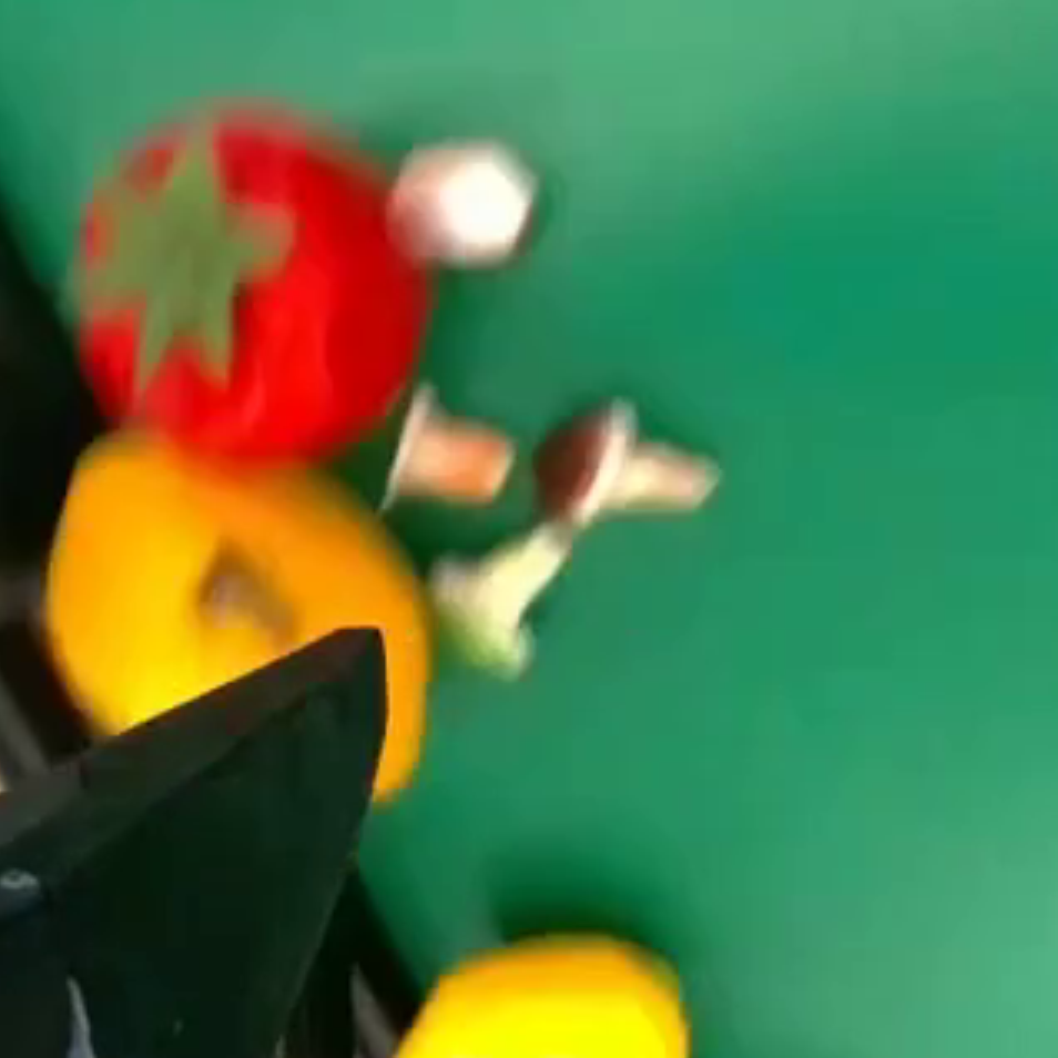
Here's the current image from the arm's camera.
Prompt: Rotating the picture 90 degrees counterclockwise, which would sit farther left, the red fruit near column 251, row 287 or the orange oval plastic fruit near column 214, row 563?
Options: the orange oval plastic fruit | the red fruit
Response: the red fruit

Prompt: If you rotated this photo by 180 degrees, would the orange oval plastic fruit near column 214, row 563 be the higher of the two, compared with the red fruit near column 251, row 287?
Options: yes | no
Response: yes

